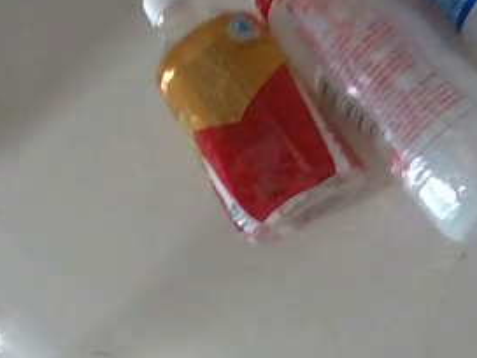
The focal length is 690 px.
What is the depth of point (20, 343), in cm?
40.0
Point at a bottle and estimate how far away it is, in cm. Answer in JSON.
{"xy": [467, 151], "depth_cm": 24.8}
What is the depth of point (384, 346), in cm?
31.5
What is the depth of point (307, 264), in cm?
33.2
